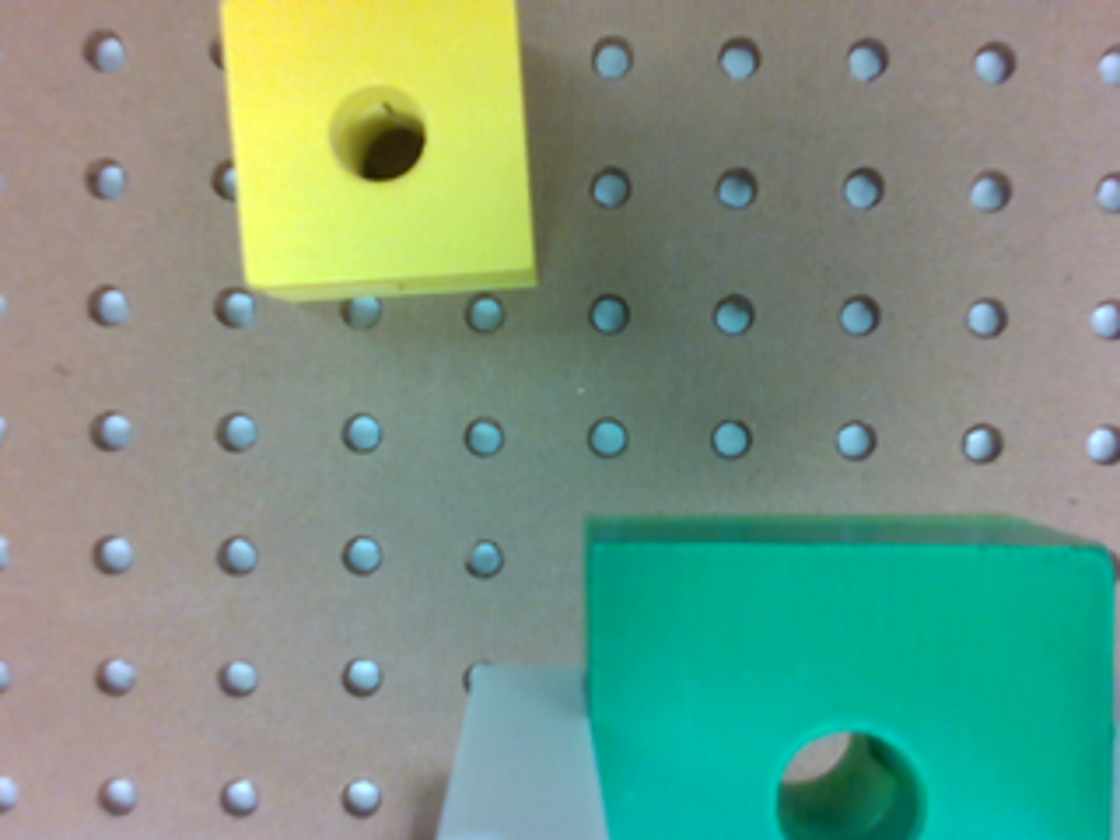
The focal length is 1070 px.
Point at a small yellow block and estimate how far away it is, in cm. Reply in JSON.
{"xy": [379, 110], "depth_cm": 19.6}
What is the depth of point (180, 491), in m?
0.22
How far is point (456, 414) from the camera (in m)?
0.22
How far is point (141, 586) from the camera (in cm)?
22.2
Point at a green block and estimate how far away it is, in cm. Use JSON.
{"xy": [946, 638], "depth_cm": 12.2}
